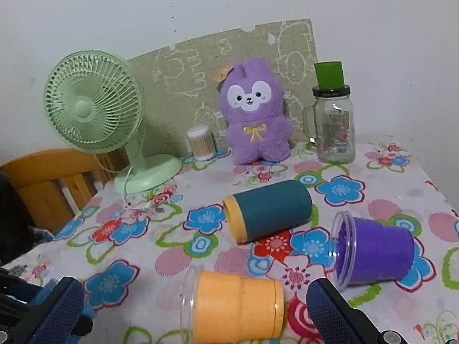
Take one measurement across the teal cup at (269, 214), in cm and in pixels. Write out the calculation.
Physical size ≈ 6.2 cm
Edge pixels: (262, 186), (275, 233)
Size in pixels = √((275 − 262)² + (233 − 186)²) = 49 px
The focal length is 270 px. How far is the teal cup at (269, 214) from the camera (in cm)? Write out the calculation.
Distance = focal length × physical size ÷ size in pixels = 270 × 6.2 ÷ 49 = 34.2 cm
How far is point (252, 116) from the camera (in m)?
0.496
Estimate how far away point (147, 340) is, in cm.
24.8
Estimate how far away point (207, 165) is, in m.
0.608
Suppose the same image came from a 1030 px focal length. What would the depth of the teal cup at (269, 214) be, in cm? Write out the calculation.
Distance = focal length × physical size ÷ size in pixels = 1030 × 6.2 ÷ 49 = 130.3 cm
